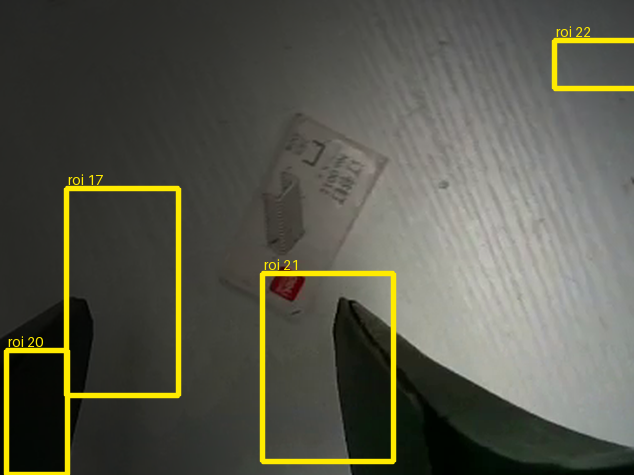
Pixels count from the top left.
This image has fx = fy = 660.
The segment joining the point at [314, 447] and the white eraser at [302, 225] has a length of 7.4 centimetres.
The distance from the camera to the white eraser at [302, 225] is 19.3 centimetres.
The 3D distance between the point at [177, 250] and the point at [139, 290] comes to 1.9 centimetres.
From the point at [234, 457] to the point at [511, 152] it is 13.1 centimetres.
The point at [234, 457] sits 21.4 centimetres from the camera.
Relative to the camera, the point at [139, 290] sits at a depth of 21.2 centimetres.
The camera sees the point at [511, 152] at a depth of 20.4 centimetres.
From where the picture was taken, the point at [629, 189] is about 20.3 centimetres away.
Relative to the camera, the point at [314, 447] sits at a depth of 21.2 centimetres.
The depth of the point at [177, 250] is 21.1 centimetres.
